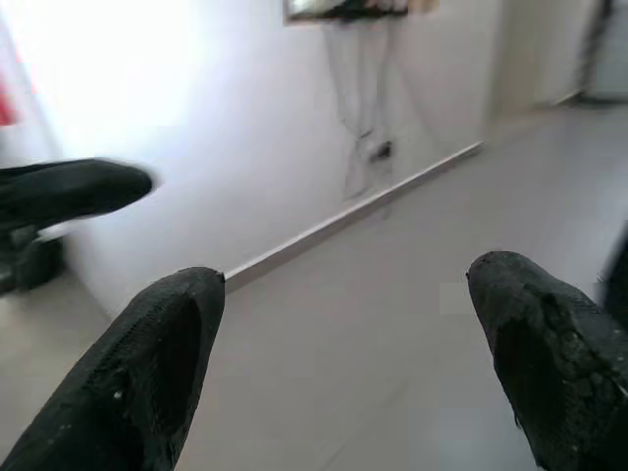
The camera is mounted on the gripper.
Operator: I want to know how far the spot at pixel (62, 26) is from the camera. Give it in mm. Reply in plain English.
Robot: Looking through the camera, the spot at pixel (62, 26) is about 837 millimeters away.
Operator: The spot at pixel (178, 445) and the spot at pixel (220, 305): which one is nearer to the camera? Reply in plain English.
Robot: The spot at pixel (178, 445) and the spot at pixel (220, 305) differ in depth, and the closer of them is the spot at pixel (178, 445).
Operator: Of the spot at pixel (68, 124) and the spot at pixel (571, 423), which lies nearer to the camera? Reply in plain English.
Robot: The nearer to the camera, of the spot at pixel (68, 124) and the spot at pixel (571, 423), is the spot at pixel (571, 423).
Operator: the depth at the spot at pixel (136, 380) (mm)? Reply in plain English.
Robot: The spot at pixel (136, 380) has a depth from the camera of 63 millimeters.
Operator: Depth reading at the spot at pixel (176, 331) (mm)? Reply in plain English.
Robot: Looking through the camera, the spot at pixel (176, 331) is about 73 millimeters away.
